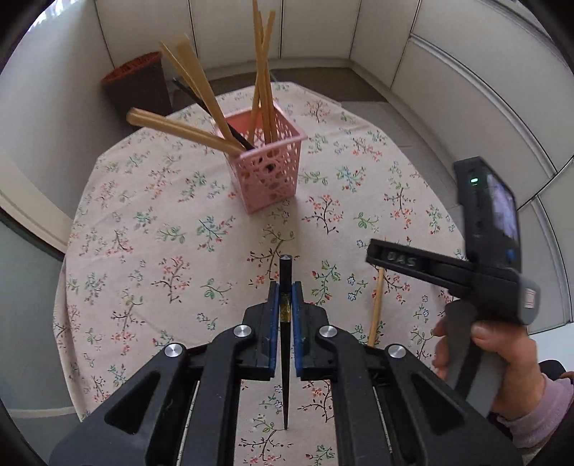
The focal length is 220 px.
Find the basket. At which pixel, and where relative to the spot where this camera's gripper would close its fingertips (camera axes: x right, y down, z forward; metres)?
[267, 169], offset (-0.020, -0.101, 0.086)

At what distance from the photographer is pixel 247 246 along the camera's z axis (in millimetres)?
256

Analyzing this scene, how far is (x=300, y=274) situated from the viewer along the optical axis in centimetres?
24.5

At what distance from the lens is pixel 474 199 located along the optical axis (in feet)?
0.364

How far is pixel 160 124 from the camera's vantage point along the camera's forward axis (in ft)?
0.295

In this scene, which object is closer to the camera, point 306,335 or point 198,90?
point 306,335

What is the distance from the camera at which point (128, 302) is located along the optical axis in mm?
215

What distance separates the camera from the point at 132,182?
0.290 metres

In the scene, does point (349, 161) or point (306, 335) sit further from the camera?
point (349, 161)

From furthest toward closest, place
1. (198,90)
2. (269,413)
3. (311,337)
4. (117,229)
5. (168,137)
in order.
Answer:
(168,137) → (117,229) → (269,413) → (198,90) → (311,337)

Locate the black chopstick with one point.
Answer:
(286, 344)

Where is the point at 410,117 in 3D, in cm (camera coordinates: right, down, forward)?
(55.0, -52.6, 77.3)

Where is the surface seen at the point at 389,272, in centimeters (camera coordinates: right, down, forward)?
(12.4, 4.7, 24.8)

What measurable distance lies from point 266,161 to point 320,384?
23.6 cm

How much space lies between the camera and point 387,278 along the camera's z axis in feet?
0.805

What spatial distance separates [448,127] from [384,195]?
0.635 m

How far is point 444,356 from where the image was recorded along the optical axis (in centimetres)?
12.2

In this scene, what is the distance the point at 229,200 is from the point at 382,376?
264 mm

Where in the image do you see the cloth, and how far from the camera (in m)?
[150, 222], 0.263 m

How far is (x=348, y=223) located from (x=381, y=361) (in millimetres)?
223
